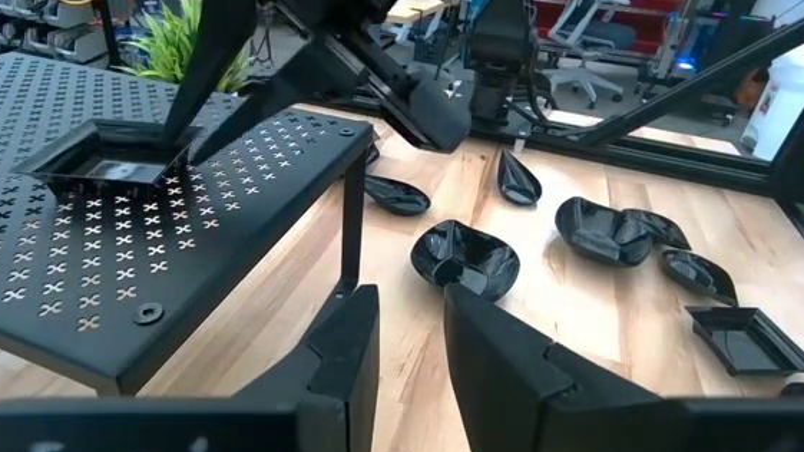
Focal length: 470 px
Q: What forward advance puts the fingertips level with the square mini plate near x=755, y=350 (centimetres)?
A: About 18.7 cm.
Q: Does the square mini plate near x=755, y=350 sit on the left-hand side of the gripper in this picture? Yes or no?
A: No
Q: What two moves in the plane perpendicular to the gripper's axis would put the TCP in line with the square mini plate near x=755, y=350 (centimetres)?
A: 26.8 cm right, 14.2 cm down.
